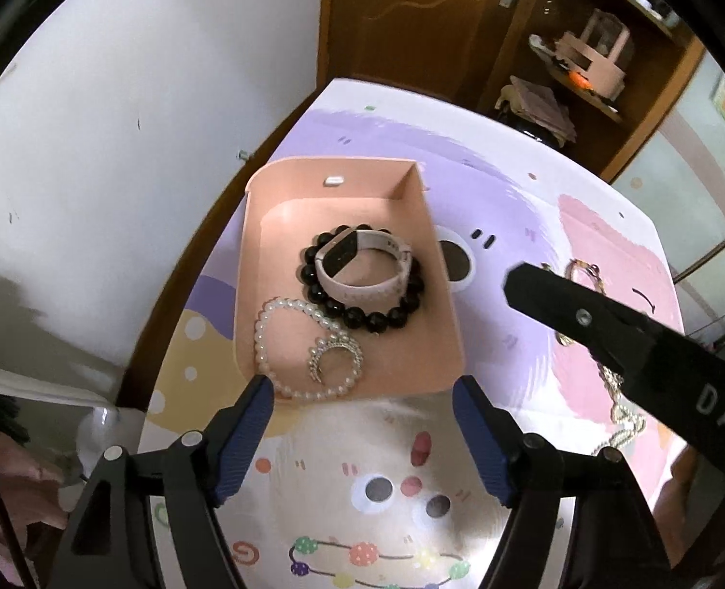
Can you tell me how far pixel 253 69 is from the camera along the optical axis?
78.1 cm

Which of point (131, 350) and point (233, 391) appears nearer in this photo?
point (233, 391)

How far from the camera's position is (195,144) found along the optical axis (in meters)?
0.71

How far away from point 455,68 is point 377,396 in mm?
1538

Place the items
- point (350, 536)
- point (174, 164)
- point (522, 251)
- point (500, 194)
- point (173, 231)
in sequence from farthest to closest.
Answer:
point (173, 231) → point (174, 164) → point (500, 194) → point (522, 251) → point (350, 536)

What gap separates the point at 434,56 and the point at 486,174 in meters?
1.27

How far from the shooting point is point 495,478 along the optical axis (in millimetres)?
66

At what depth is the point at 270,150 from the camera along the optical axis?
1.18m

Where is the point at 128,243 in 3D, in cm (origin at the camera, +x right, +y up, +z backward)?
(-60.8, 13.9, -59.1)

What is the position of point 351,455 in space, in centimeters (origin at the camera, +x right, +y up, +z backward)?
(-0.7, -10.3, -17.1)

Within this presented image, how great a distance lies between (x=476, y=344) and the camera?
0.704 ft

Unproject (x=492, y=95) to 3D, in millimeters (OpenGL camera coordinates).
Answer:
(638, 977, -1115)

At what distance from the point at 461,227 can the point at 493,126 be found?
0.781ft

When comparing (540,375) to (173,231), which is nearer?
(540,375)

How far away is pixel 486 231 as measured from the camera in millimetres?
265

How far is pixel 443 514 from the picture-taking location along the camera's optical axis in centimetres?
15.8

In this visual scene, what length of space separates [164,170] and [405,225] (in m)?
0.75

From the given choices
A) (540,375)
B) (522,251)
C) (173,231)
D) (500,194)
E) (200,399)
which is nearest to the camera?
(200,399)

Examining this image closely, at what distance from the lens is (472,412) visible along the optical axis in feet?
0.29

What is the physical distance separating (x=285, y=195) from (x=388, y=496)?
0.24 m

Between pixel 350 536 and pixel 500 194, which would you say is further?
pixel 500 194

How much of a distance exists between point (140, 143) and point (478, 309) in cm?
78.2

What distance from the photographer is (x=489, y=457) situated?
0.236 ft
